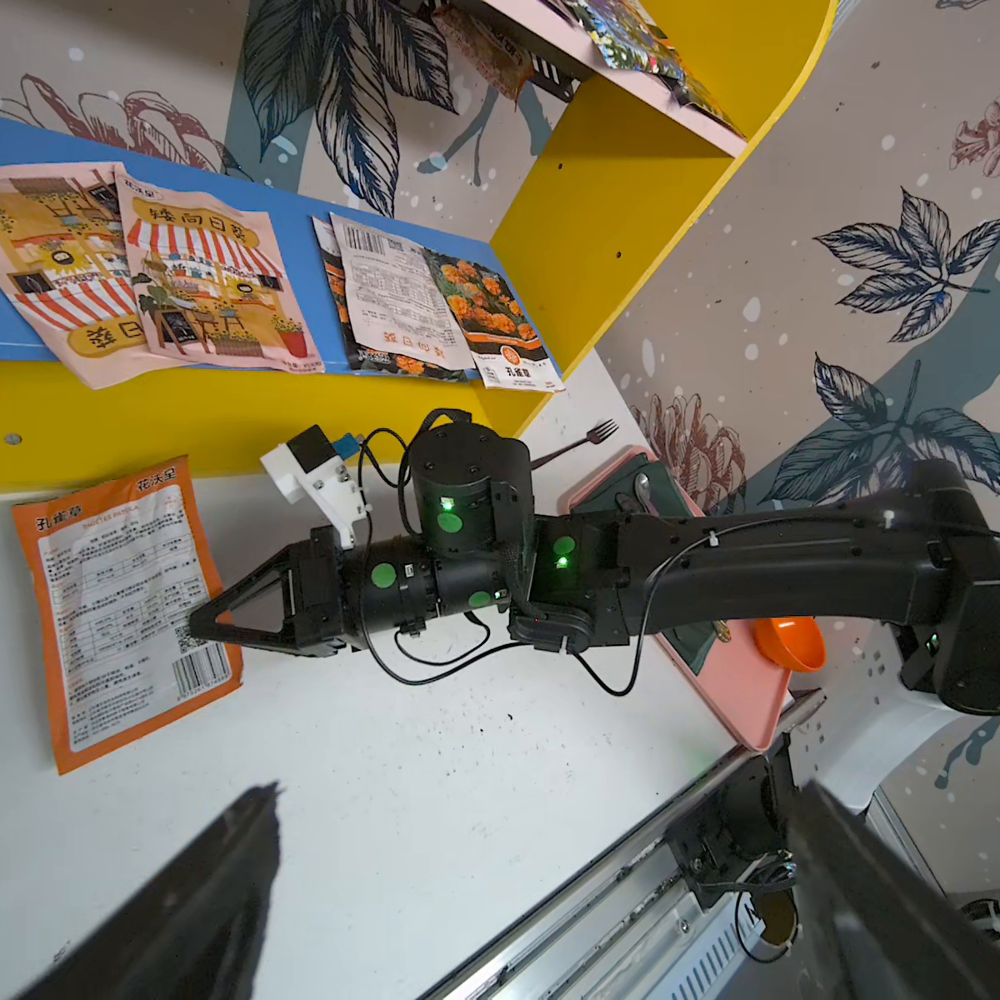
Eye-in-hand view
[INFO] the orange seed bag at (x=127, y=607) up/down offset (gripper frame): 16.3 centimetres down
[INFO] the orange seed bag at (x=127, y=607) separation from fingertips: 42.2 centimetres
